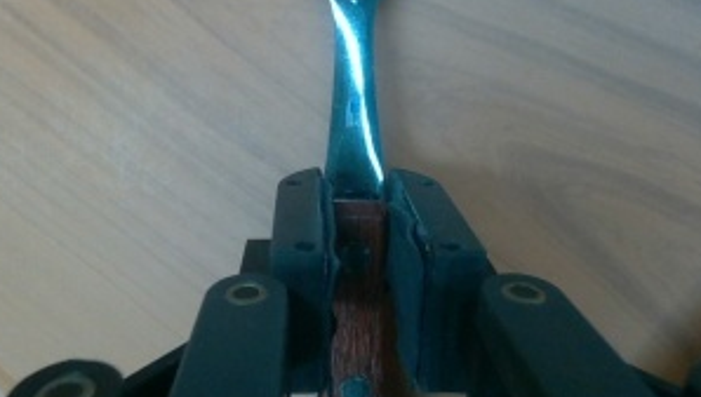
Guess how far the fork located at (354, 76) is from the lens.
0.096 m
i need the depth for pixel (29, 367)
0.150 m
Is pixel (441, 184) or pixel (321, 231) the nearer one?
Pixel (321, 231)
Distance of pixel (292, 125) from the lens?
0.121 m
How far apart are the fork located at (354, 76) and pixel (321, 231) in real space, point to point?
0.033 m
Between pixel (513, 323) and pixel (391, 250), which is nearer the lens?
Pixel (513, 323)
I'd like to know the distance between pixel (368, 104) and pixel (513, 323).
0.051 m
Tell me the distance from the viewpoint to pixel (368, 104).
0.099 m
